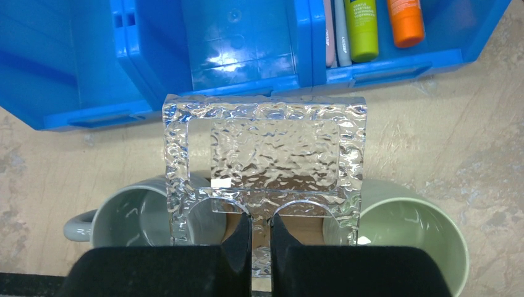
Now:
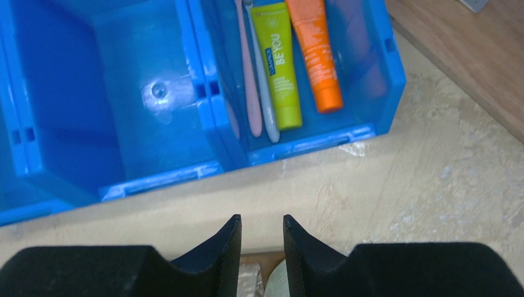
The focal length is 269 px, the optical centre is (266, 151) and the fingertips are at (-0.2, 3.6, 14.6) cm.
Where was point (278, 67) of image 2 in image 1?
out of view
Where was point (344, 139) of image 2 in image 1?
[427, 65]
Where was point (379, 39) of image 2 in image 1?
out of view
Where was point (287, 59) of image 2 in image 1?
out of view
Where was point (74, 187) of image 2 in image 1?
[160, 82]
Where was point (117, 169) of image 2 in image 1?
[186, 80]
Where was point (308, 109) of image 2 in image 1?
[383, 41]
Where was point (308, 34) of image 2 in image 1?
out of view
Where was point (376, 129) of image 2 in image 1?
[464, 57]
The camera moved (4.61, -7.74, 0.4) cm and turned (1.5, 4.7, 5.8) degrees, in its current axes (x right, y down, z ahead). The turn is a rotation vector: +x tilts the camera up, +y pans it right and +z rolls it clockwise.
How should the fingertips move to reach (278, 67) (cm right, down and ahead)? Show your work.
In image 1: out of view, so can't triangulate
Depth ≈ 29.0 cm
Right of the camera = (x − centre x) × depth / focal length = (278 − 266) × 29.0 / 269 = 1.3 cm
Down from the camera = (y − centre y) × depth / focal length = (67 − 151) × 29.0 / 269 = -9.1 cm
From the fingertips = (right, down, depth) − fingertips = (1.3, -9.1, 29.0) − (-0.2, 3.6, 14.6) = (1.5, -12.7, 14.4) cm
Between the fingers? no
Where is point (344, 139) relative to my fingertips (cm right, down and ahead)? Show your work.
In image 1: (427, 65)
Lens distortion: small
Without the rotation = (427, 65) rotated by (-1.5, -4.7, -5.8) degrees = (389, 62)
Shift in y = 62 − 139 = -77 px
Pixels from centre = 62 − 151 = -89 px
Depth = (focal length × move down − pixels from centre × move ahead) / shift = (269 × (-7.74) − (-89) × 0.4) / (-77) = (-2082.06 − (-35.6)) / (-77) = -2046.46 / (-77) = 26.6 cm
Right of the camera = (x − centre x) × depth / focal length = (344 − 266) × 26.6 / 269 = 7.7 cm
Down from the camera = (y − centre y) × depth / focal length = (139 − 151) × 26.6 / 269 = -1.2 cm
From the fingertips = (right, down, depth) − fingertips = (7.7, -1.2, 26.6) − (-0.2, 3.6, 14.6) = (7.9, -4.8, 12.0) cm
Between the fingers? no
